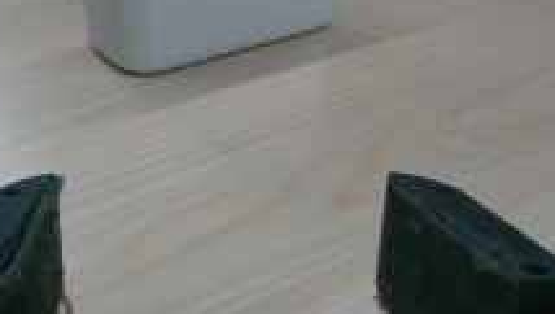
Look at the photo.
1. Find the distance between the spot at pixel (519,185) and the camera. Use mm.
It's roughly 230 mm from the lens.
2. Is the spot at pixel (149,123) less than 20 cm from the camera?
no
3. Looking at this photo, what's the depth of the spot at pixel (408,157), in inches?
Approximately 9.5 in.
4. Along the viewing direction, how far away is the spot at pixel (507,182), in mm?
It's roughly 231 mm from the lens.
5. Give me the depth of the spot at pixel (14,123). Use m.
Somewhere near 0.239 m.
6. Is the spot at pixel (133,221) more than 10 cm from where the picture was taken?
yes
